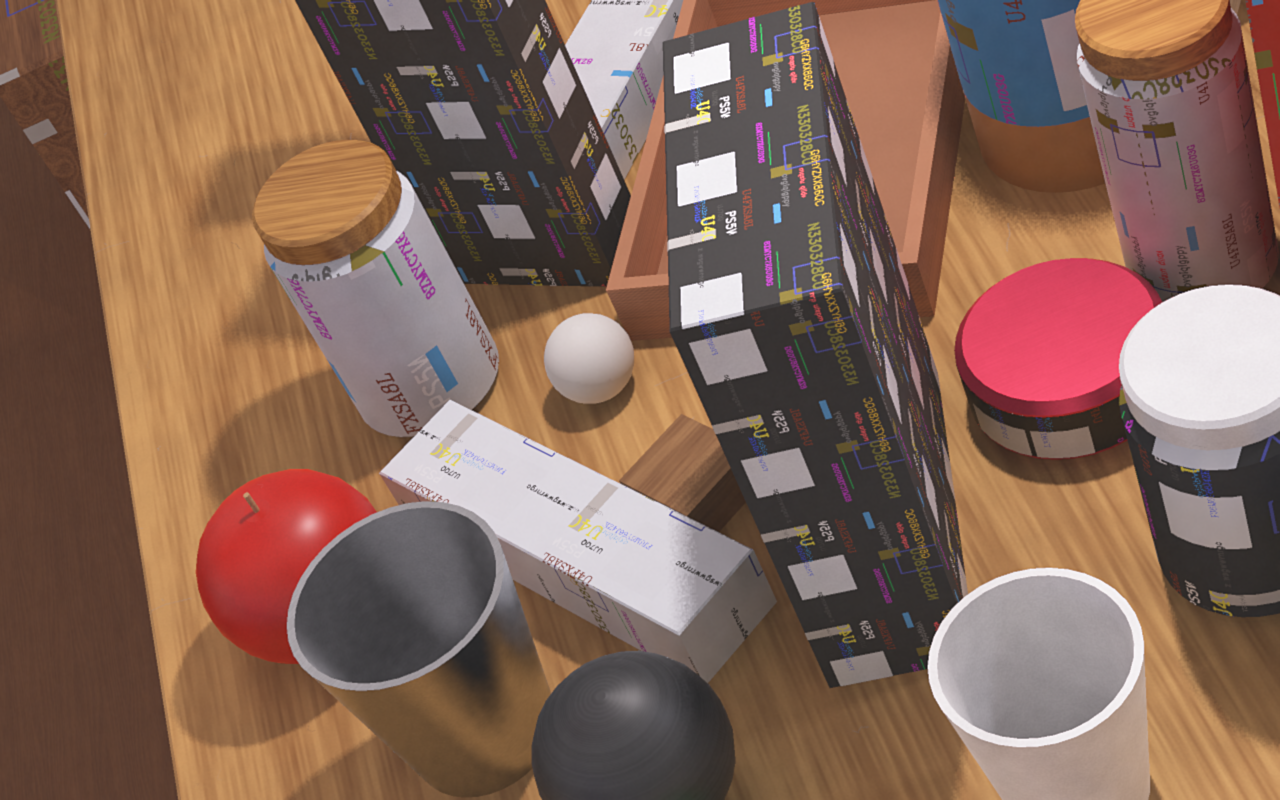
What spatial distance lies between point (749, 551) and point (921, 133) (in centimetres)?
23.6

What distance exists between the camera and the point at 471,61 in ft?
3.200

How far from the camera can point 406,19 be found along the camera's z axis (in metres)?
0.968

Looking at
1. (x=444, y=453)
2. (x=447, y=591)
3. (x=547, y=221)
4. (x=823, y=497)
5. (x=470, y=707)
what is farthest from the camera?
(x=547, y=221)

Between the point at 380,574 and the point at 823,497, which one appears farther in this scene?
the point at 380,574

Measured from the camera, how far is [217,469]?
1069 millimetres

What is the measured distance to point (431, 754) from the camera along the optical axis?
34.00 inches

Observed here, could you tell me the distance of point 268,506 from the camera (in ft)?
3.048

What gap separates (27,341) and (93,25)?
42.94 inches

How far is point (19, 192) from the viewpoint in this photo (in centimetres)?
258.7

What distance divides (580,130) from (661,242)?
0.074 m

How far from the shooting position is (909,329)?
0.891m

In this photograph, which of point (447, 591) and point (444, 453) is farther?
point (444, 453)

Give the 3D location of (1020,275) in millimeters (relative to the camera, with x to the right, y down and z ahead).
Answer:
(156, -51, 938)

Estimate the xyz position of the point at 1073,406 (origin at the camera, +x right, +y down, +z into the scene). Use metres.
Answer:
(0.168, 0.003, 0.886)

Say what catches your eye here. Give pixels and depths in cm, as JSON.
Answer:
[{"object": "block", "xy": [688, 474], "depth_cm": 94.0}, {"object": "ball", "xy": [633, 733], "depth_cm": 80.1}]

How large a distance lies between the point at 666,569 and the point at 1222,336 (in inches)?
9.28

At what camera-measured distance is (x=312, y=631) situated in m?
0.866
